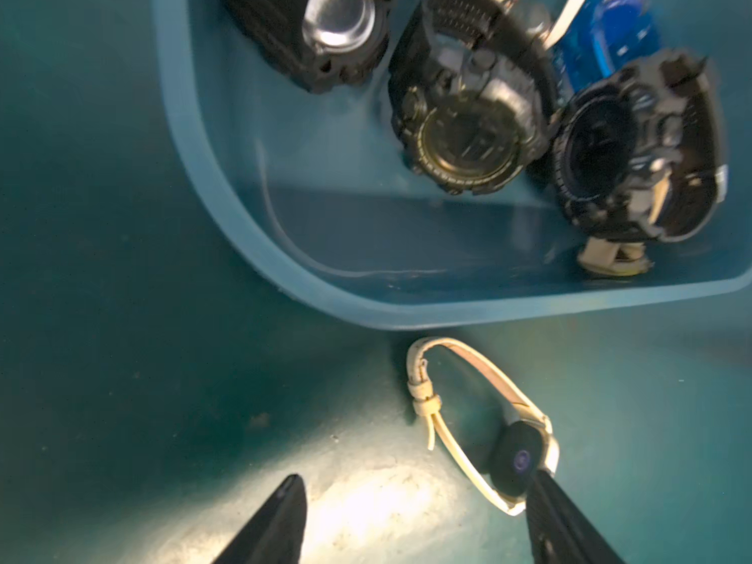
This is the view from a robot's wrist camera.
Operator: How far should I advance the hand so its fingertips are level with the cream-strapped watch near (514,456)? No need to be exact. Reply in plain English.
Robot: Roughly 4cm.
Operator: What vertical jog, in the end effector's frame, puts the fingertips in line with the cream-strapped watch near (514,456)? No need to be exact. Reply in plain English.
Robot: For the arm to point straight at the cream-strapped watch near (514,456), its up/down shift in the gripper's frame is 5cm down.
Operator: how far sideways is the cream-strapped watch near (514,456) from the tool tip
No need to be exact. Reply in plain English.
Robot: Roughly 4cm to the right for the cream-strapped watch near (514,456).
